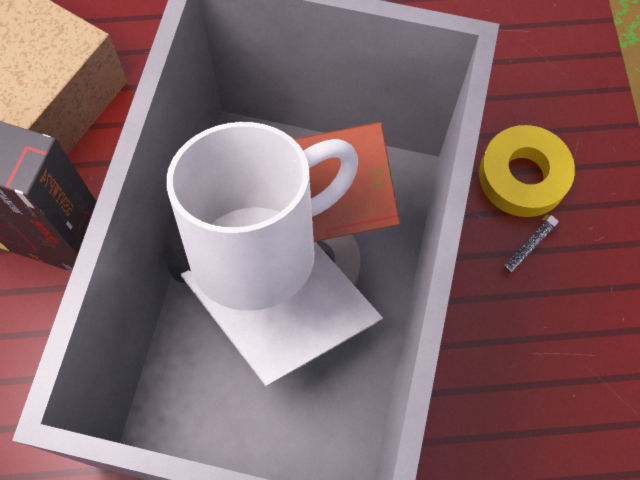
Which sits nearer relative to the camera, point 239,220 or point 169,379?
point 239,220

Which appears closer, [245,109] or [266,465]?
[266,465]

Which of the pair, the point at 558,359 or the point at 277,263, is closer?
the point at 277,263

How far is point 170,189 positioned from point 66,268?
22.7cm

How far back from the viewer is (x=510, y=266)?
2.000 feet

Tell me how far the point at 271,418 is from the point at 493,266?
0.202 metres

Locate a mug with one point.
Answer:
(249,193)

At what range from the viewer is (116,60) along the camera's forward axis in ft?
2.095

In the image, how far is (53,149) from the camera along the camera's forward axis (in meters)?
0.473

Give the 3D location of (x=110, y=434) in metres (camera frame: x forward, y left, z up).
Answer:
(0.541, 0.139, -0.129)

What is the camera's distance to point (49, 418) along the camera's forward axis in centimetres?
42.1

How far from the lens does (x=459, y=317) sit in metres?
0.605

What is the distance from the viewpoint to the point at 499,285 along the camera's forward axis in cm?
61.4

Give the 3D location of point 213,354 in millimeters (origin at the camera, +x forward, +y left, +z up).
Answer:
(592, 77, -83)

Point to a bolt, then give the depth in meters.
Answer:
(533, 242), 0.616 meters

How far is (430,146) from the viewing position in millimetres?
635

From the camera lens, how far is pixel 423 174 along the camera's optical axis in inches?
25.28

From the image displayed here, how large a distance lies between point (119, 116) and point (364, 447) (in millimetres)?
326

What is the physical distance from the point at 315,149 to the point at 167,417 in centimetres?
24.4
